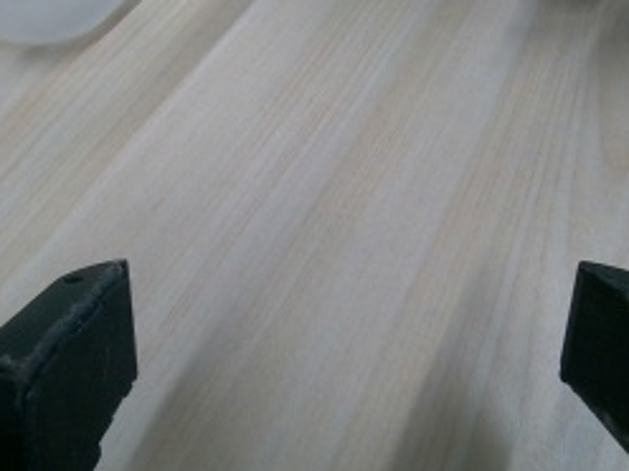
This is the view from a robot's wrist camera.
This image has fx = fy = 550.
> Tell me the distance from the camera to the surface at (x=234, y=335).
About 4.8 in.
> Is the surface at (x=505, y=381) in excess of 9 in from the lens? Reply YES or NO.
NO.
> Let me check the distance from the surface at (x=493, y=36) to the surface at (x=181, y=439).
About 5.8 in.
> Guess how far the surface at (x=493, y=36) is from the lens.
About 6.9 in.
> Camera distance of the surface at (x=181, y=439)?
About 4.3 in.
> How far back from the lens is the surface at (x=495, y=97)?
About 6.4 in.
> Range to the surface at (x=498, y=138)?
About 6.1 in.
